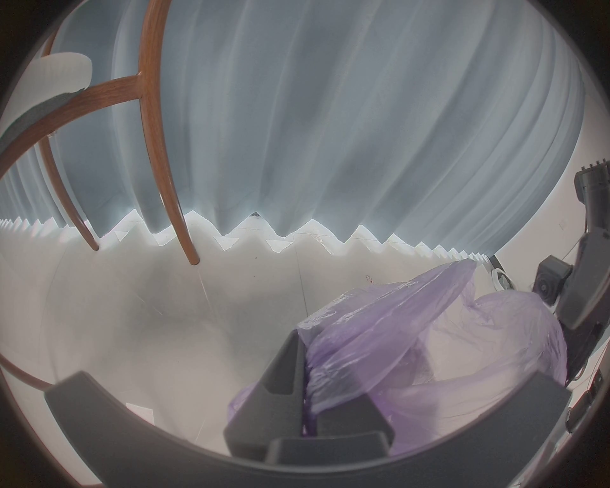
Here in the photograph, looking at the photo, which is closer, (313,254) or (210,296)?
(210,296)

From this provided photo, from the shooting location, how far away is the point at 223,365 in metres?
0.269

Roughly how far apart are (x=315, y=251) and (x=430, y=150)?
0.496 meters

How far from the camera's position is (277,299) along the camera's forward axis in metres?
0.407

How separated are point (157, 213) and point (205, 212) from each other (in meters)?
0.137

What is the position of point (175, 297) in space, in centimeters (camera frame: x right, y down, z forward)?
(-30.9, 12.6, 32.1)

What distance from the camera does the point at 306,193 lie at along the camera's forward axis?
39.9 cm

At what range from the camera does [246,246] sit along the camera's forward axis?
483 millimetres

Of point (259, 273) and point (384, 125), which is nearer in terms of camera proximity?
point (384, 125)

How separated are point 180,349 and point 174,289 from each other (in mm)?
145

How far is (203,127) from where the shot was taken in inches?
10.19

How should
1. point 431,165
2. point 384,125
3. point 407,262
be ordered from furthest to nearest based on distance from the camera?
1. point 407,262
2. point 431,165
3. point 384,125

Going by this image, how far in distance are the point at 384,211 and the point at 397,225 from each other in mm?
75

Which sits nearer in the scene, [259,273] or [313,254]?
[259,273]

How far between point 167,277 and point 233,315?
0.203 metres

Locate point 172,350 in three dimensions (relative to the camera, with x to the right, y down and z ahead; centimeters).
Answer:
(-27.5, 22.1, 24.8)

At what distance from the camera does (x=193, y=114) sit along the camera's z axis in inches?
9.86

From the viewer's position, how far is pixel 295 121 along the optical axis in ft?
0.922

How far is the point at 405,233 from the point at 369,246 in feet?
0.682

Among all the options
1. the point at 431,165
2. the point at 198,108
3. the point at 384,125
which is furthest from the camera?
the point at 431,165

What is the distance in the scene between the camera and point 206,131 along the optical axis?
0.258 m

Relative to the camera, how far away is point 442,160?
1.218 ft

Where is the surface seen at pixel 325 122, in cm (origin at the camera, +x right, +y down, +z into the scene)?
(3.7, -21.6, 24.9)
